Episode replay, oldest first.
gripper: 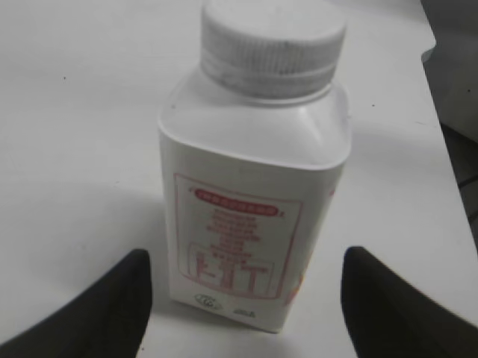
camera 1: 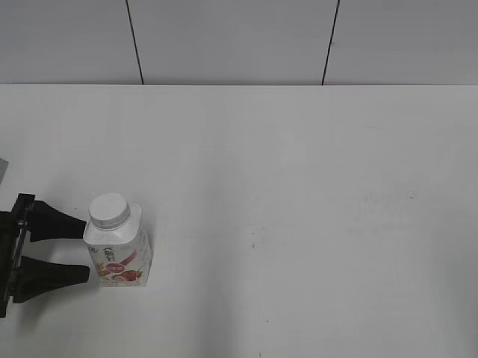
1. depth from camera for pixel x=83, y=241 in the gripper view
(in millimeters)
178 mm.
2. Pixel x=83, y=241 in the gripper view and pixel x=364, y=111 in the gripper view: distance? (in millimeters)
222 mm.
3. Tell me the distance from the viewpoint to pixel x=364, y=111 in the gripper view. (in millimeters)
291 mm.
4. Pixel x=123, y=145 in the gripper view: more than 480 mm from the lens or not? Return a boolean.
False
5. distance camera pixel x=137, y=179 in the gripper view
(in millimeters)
209 mm.
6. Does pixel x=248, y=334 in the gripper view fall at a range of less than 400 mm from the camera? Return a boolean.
True
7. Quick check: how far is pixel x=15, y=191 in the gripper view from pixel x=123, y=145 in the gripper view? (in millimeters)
61 mm.
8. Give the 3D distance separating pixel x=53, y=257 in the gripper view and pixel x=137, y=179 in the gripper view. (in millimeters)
59 mm.
